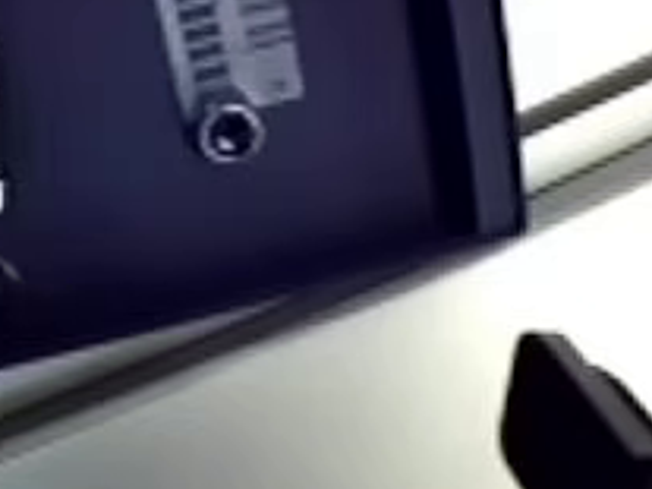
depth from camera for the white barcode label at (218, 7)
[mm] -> 335mm
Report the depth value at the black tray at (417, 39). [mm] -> 352mm
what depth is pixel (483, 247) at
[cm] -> 36.3cm
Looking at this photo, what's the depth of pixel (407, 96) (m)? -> 0.361m
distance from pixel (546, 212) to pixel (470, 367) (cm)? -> 5.7cm
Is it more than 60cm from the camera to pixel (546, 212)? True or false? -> false
